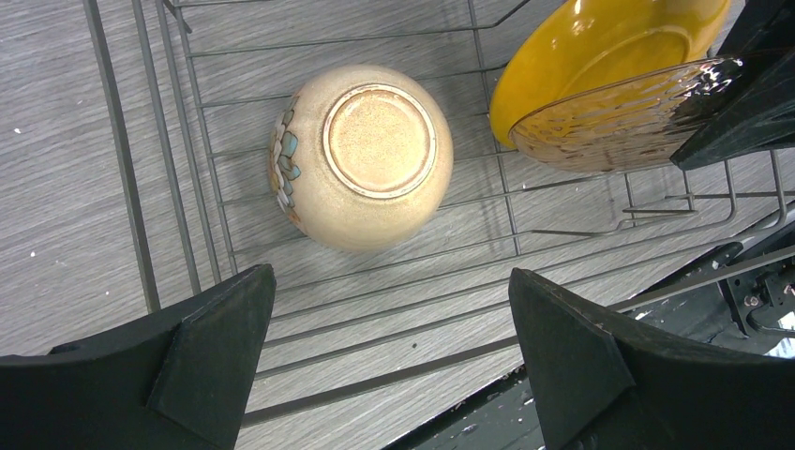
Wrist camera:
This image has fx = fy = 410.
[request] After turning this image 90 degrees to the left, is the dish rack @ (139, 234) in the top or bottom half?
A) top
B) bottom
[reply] B
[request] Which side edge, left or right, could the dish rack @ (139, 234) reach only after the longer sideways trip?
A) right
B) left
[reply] A
